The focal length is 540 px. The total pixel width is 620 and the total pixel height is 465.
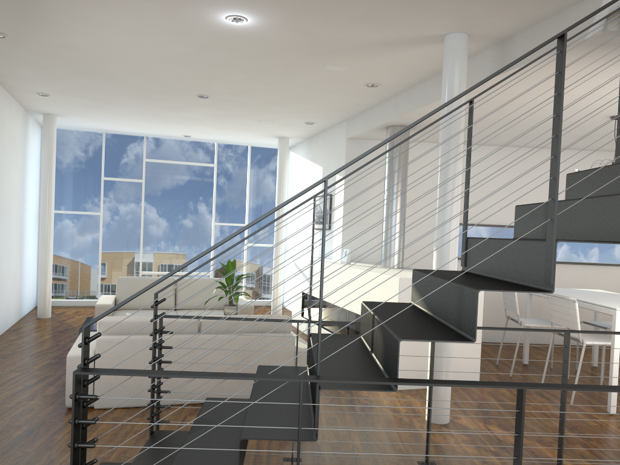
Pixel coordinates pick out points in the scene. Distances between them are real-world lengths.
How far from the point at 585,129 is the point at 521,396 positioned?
13.2ft

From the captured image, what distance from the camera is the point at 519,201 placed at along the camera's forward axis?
6013 mm

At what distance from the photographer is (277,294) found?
7.22m

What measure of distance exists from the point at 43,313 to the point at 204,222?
252 cm

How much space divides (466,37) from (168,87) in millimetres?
2734

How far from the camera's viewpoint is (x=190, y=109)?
226 inches

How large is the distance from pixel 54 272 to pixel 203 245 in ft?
6.67

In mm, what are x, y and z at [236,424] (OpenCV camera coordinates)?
(-310, 750, 2261)

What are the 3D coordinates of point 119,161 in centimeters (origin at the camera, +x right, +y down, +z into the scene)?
(-267, -119, 752)

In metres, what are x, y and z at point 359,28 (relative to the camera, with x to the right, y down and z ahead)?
(0.30, -1.32, 3.25)

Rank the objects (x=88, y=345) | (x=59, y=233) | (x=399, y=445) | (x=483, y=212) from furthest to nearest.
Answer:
(x=59, y=233)
(x=483, y=212)
(x=399, y=445)
(x=88, y=345)

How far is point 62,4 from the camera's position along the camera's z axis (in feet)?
10.1

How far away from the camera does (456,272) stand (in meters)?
2.51

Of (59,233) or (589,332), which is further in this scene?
(59,233)

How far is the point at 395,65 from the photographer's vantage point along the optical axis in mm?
3934

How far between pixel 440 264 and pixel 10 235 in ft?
15.0

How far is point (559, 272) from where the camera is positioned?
6051 mm

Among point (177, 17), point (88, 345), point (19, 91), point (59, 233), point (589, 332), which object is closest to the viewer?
point (88, 345)

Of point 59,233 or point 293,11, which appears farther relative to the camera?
point 59,233

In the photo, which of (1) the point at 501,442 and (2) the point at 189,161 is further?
(2) the point at 189,161

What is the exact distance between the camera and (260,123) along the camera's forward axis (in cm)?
630

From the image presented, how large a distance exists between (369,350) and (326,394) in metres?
1.69

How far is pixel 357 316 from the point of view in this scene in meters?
4.71
